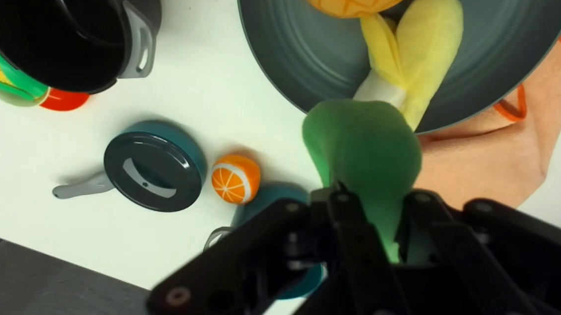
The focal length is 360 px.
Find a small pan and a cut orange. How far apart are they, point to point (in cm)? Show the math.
Small pan: pixel (147, 176), depth ≈ 40.4 cm
Cut orange: pixel (235, 177), depth ≈ 38.7 cm
Gap across the image ≈ 10.1 cm
Depth gap = 40.4 − 38.7 = 1.7 cm
Straight-line distance = √(gap across the image² + depth gap²) = √(10.1² + 1.7²) = 10.2 cm
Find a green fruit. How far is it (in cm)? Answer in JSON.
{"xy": [362, 151], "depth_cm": 15.4}
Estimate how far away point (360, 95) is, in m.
0.30
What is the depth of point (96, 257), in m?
0.55
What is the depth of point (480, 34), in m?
0.31
